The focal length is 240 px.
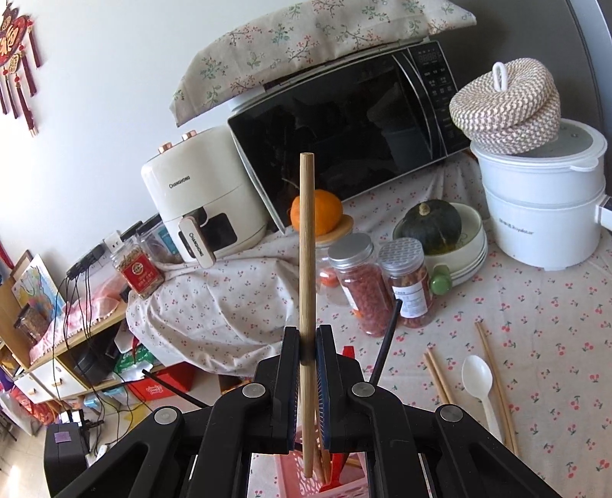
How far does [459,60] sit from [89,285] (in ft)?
4.324

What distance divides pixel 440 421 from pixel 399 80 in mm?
560

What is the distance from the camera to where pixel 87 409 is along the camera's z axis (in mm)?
906

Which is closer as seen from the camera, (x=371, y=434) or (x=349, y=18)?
(x=371, y=434)

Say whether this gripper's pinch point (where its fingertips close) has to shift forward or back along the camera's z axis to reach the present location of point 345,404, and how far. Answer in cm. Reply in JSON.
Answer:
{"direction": "back", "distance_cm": 5.3}

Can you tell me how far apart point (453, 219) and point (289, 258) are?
1.152 ft

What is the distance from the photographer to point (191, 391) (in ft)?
3.004

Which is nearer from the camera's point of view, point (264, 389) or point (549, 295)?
point (264, 389)

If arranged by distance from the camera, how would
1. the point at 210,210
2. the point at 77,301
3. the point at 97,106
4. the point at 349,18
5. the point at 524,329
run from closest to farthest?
the point at 524,329, the point at 349,18, the point at 210,210, the point at 97,106, the point at 77,301

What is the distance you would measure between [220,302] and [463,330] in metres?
0.499

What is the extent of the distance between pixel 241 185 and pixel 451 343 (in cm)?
52.7

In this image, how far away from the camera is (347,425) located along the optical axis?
0.224 feet

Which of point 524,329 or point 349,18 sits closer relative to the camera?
point 524,329

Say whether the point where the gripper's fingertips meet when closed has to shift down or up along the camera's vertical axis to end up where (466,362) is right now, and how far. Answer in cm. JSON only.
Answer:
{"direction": "down", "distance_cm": 9.0}

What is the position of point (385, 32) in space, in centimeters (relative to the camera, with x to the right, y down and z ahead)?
(14.0, -40.5, 37.7)

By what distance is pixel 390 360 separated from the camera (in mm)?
356

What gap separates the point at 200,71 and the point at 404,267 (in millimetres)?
446

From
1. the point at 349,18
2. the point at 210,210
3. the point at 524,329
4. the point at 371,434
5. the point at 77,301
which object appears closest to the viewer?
the point at 371,434

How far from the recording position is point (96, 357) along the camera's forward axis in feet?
2.477

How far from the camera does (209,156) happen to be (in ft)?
1.834

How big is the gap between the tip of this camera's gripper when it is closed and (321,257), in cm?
34.7

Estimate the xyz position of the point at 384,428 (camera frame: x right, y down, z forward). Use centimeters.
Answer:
(1.9, 4.3, 6.0)

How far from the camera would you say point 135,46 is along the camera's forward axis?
0.582m

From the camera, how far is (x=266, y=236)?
2.161 feet

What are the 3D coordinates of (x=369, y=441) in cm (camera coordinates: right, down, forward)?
(1.7, 5.0, 6.4)

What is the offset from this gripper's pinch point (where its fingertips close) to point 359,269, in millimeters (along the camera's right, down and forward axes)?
(63, -22, 213)

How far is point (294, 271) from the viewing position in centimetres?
62.1
